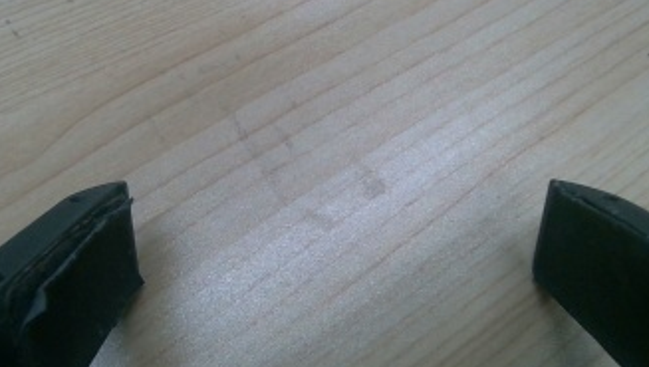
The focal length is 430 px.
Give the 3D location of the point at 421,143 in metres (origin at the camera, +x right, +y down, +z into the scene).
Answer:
(0.026, -0.011, 0.118)

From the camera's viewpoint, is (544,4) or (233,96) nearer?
(233,96)

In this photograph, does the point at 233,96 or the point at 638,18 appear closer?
the point at 233,96

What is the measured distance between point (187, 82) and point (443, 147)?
0.241ft

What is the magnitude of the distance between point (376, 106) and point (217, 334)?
0.072 m

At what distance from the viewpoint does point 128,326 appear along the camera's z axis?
9.5 cm

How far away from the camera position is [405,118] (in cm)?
12.0

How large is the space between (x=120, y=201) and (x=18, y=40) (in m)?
0.084

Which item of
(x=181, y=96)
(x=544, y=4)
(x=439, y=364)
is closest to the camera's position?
(x=439, y=364)

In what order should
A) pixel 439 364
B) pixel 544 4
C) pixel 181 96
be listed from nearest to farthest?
1. pixel 439 364
2. pixel 181 96
3. pixel 544 4

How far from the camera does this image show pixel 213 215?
0.349ft

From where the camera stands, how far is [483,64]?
0.424 feet

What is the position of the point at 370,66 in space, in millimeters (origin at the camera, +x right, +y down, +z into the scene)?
(13, -34, 126)

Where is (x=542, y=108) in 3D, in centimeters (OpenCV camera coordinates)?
(6.1, -2.1, 12.5)

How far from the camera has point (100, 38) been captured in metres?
0.124

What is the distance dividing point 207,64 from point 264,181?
0.041m

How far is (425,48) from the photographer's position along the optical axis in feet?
0.426

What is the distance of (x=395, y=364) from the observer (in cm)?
9.7

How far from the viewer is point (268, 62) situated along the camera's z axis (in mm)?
124

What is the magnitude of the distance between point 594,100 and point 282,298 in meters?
0.103

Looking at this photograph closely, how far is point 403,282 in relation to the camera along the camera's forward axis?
103 millimetres

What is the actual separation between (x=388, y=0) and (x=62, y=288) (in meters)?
0.120

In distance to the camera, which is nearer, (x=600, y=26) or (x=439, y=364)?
(x=439, y=364)
